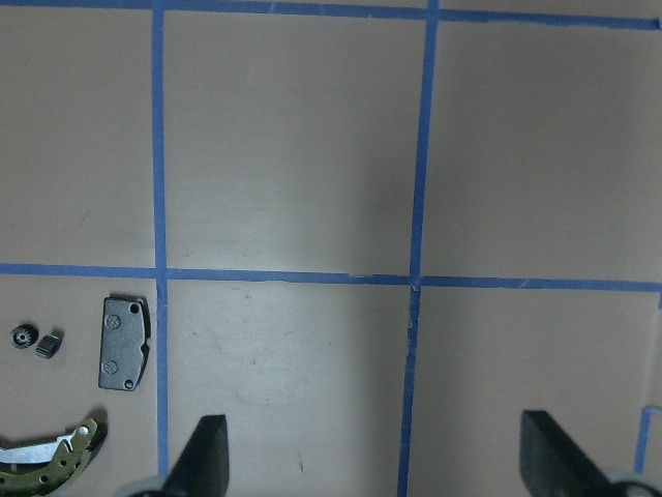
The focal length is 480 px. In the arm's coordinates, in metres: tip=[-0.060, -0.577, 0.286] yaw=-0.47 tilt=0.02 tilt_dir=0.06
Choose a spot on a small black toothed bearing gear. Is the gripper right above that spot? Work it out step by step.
Small black toothed bearing gear: pixel (24, 335)
Spot straight below the gripper: (342, 280)
Error right in the image ≈ -0.299 m
Error up in the image ≈ -0.043 m
Image right, in the arm's axes = (cos(yaw), sin(yaw)) = (cos(-0.47), sin(-0.47)) = (0.892, -0.453)
Image up, in the arm's axes = (-sin(yaw), cos(yaw)) = (0.453, 0.892)
Move = error right × image right + error up × image up = -0.299 × (0.892, -0.453) + (-0.043) × (0.453, 0.892) = (-0.286, 0.097) m
Target = tip + move = (-0.060, -0.577) + (-0.286, 0.097) = (-0.346, -0.480) m
Length of the move = √((-0.286)² + 0.097²) = 0.302 m
Lined up (within 0.02 m)? 0.302 ≥ 0.02, so no
